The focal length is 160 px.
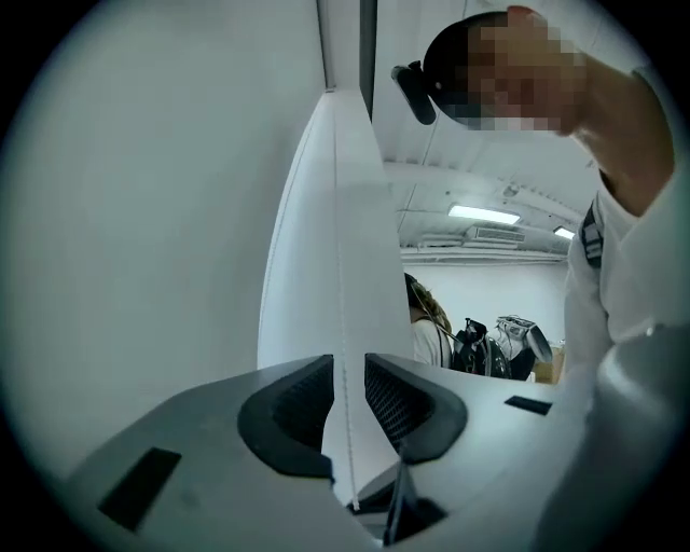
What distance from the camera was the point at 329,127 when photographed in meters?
0.38

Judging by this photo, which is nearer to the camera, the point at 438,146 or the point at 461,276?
the point at 438,146

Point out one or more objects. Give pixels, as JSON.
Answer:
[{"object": "bead chain", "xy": [342, 320]}]

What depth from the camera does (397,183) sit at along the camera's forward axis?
5.513 feet

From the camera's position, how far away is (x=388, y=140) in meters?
1.20

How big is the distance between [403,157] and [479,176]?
3.145 feet

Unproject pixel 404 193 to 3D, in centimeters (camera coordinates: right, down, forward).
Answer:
(71.8, -100.7, 180.4)

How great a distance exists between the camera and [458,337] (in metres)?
0.52

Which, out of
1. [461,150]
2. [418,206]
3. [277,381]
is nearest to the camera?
[277,381]

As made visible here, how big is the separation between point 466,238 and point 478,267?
2.539 feet

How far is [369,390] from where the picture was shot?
0.307 feet

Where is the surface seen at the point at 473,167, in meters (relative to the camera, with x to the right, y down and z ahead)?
(1.384, -1.173, 1.299)

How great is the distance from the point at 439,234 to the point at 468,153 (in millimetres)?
1482

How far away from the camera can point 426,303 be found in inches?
25.35

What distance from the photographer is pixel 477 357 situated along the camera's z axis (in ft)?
1.45

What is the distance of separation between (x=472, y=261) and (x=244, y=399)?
3.57m

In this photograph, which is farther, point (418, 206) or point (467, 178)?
point (418, 206)

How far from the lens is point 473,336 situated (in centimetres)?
48.7
